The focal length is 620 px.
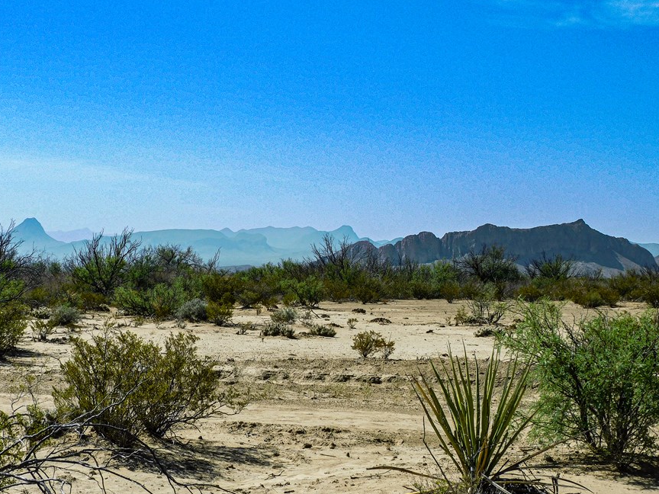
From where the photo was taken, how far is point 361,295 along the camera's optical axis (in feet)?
104

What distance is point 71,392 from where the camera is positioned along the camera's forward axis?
724 centimetres

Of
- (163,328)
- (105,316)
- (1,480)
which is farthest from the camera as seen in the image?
(105,316)

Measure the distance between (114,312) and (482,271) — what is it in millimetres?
26940

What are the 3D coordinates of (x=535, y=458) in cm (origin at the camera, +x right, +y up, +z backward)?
(247, -255, -750)

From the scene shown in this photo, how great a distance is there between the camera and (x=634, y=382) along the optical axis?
22.3 ft

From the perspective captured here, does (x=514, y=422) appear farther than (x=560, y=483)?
Yes

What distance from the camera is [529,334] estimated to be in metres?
7.34

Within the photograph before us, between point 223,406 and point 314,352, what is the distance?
552 centimetres

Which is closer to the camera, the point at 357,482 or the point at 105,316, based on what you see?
the point at 357,482

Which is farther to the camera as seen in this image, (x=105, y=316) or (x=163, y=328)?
(x=105, y=316)

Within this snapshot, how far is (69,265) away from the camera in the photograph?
44.8 m

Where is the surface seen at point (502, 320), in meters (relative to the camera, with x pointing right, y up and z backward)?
(6.25, -2.67, -22.62)

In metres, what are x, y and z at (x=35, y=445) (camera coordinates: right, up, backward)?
(-1.67, -1.13, -3.49)

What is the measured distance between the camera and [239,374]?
1300cm

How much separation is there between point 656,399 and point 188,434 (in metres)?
5.76

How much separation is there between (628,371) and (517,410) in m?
1.81

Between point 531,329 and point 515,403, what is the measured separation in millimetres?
2031

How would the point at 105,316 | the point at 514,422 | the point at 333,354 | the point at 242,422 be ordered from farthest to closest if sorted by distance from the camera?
the point at 105,316 > the point at 333,354 > the point at 242,422 > the point at 514,422

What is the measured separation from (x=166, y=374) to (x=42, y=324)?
11.0 m

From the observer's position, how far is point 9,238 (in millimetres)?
24272

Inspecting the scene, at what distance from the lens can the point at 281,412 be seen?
33.0ft

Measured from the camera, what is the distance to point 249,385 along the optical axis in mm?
12027
